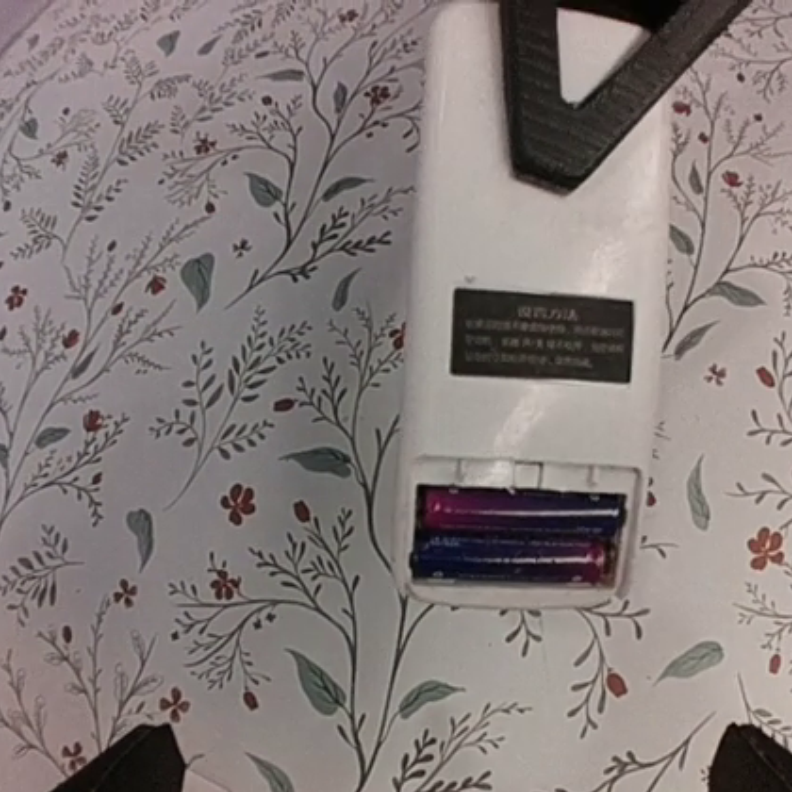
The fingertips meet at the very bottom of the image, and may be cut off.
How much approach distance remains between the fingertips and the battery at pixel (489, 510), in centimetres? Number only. 5
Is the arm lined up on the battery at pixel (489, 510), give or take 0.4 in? no
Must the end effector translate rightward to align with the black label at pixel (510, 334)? yes
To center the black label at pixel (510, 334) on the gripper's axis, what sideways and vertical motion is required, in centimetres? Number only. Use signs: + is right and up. [1, 5]
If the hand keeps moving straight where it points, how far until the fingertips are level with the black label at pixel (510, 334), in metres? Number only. 0.06
